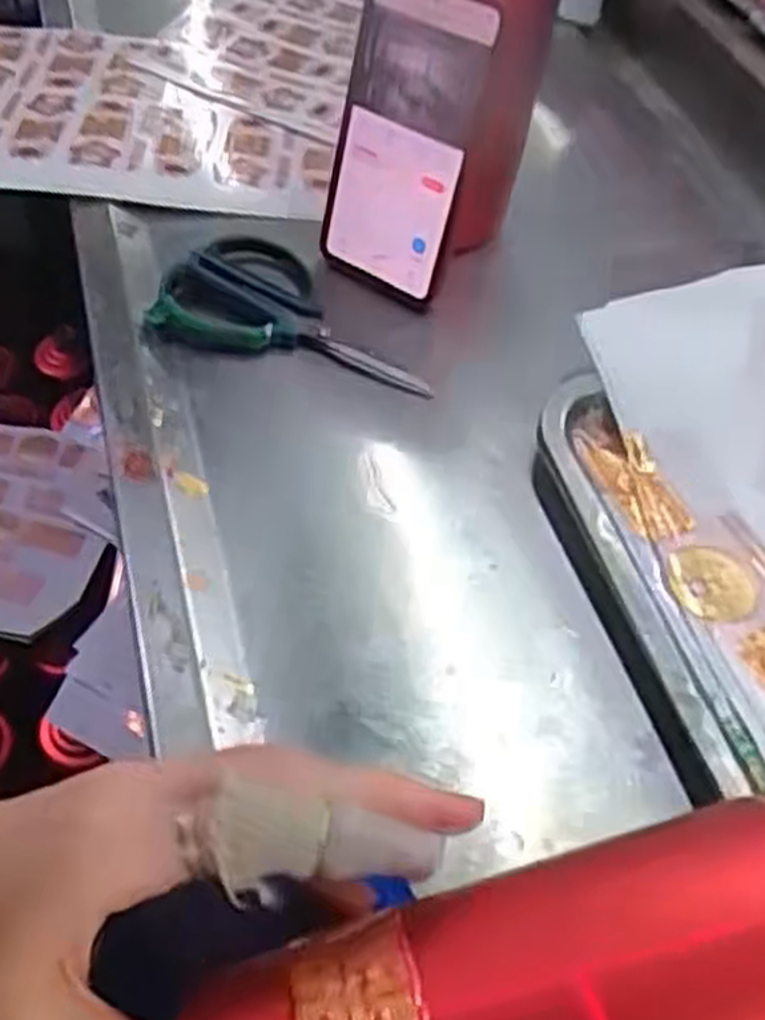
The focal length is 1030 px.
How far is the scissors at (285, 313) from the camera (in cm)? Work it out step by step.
Opposite edges: (143, 324), (426, 384)
Physical size across the line of sight ≈ 16.2 cm
Size in the image = sqrt((426 - 143)^2 + (384 - 324)^2) = 289 px
Depth = focal length * physical size / size in the image = 1030 * 16.2 / 289 = 57.7 cm
